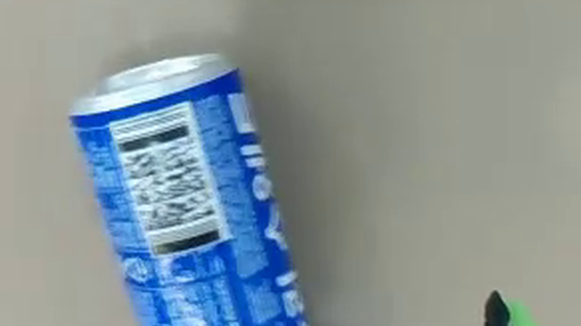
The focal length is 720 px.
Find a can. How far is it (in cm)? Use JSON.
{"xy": [199, 253], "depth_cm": 20.1}
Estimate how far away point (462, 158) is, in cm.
24.0
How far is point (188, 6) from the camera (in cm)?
23.7
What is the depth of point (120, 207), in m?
0.202
